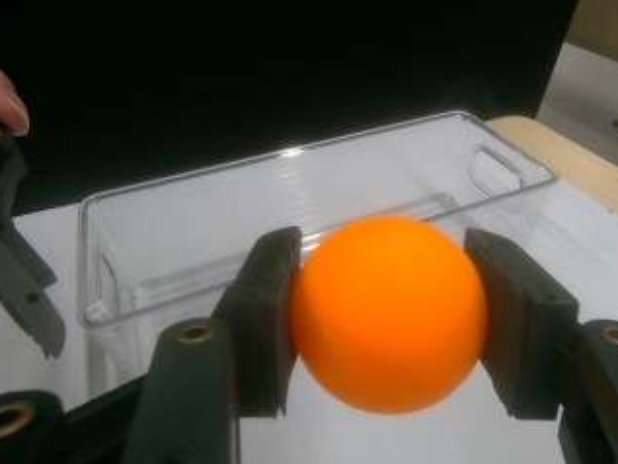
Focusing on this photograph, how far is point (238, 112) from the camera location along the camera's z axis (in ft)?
3.40

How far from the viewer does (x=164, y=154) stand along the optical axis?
1043 mm

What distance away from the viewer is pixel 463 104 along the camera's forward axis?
4.141 feet

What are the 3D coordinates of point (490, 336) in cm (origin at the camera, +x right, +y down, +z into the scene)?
(3.4, 2.0, 7.7)

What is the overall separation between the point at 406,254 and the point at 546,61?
4.504 ft

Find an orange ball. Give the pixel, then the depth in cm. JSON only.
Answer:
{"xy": [388, 312], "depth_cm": 6.9}

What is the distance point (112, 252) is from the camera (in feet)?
0.85

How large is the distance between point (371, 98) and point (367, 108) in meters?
0.03

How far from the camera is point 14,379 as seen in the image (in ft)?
0.80

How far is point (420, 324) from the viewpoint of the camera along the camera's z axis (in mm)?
68

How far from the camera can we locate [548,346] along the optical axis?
6.5 centimetres

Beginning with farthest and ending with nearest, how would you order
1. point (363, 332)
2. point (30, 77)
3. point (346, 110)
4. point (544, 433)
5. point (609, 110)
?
1. point (609, 110)
2. point (346, 110)
3. point (30, 77)
4. point (544, 433)
5. point (363, 332)

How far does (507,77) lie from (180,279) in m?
1.24

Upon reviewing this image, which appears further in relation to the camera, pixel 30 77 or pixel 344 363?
pixel 30 77

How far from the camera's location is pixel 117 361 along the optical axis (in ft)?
0.65

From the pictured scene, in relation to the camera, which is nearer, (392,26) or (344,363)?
(344,363)

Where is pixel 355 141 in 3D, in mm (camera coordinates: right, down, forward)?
(32, -61, 283)

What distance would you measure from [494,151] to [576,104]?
7.002 feet
